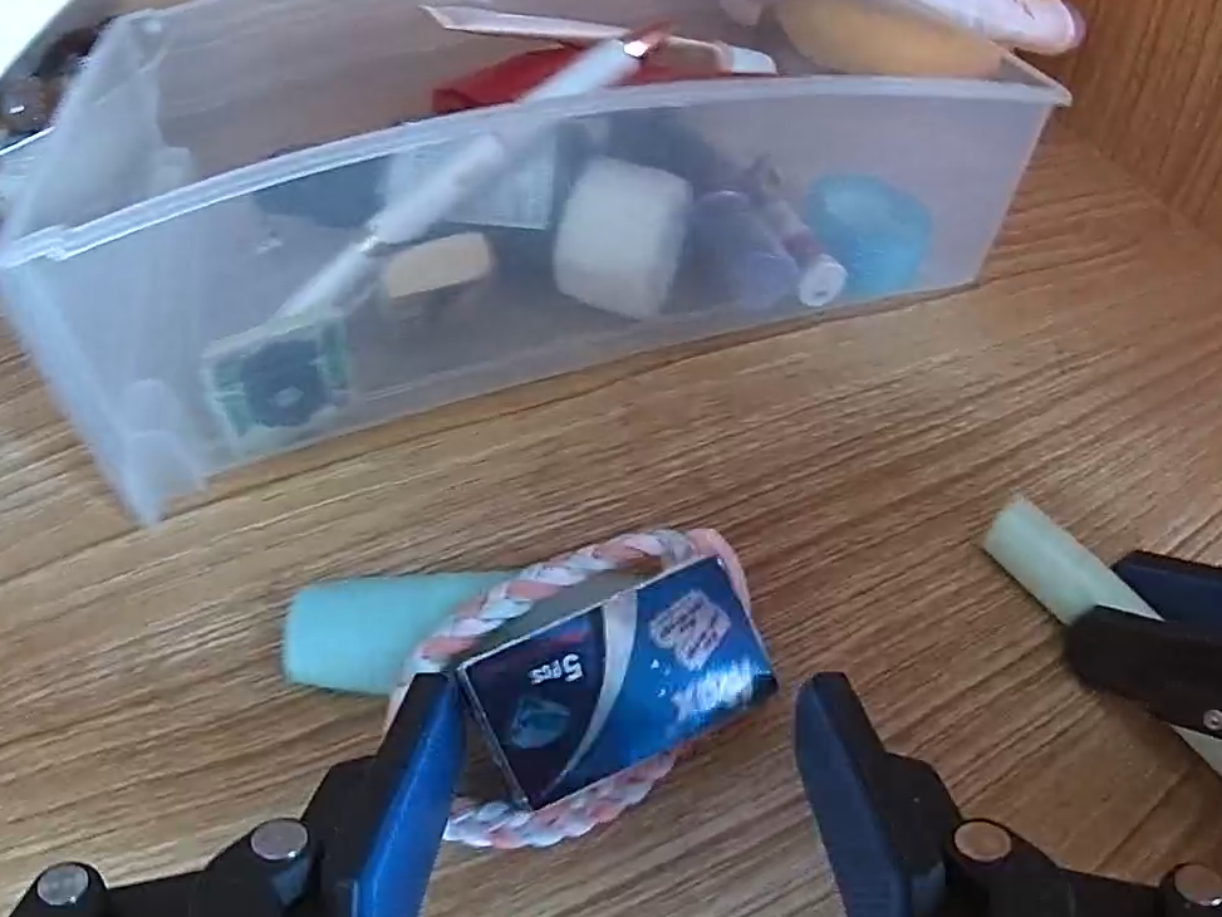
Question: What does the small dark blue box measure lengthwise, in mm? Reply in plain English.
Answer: around 46 mm

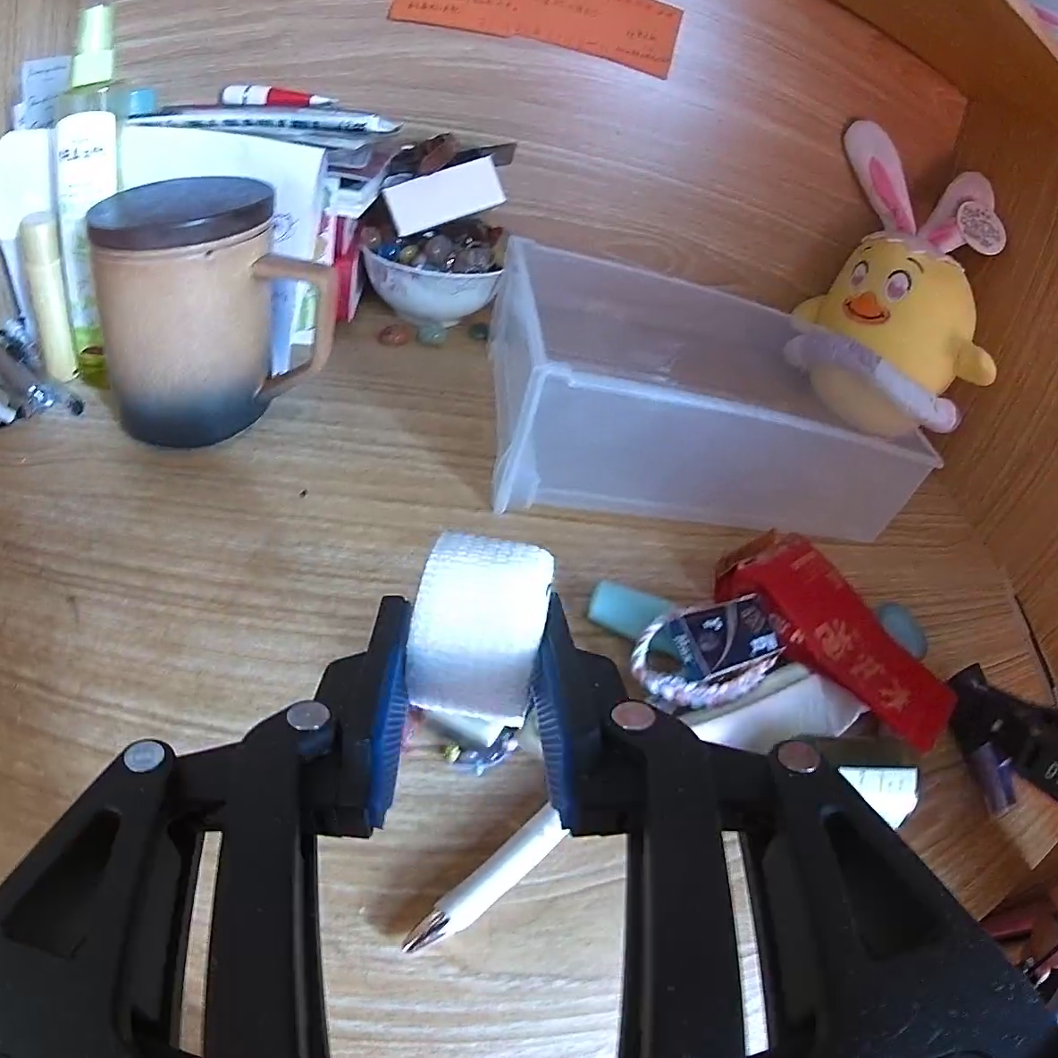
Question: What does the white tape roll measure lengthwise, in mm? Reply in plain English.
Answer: around 38 mm

